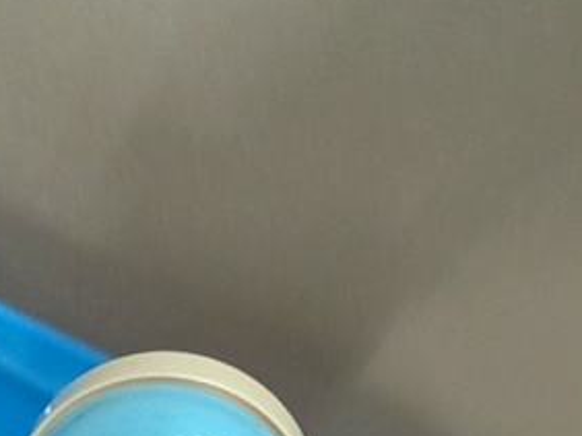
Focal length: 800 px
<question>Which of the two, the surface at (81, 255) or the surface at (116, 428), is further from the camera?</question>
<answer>surface at (81, 255)</answer>
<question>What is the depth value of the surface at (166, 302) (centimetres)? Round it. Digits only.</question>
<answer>22</answer>
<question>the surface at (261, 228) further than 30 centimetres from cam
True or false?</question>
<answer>False</answer>
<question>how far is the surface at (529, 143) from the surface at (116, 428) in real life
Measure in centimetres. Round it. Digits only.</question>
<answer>15</answer>
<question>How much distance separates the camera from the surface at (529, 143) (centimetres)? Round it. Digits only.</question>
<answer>23</answer>
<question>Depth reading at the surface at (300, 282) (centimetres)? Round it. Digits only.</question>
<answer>23</answer>
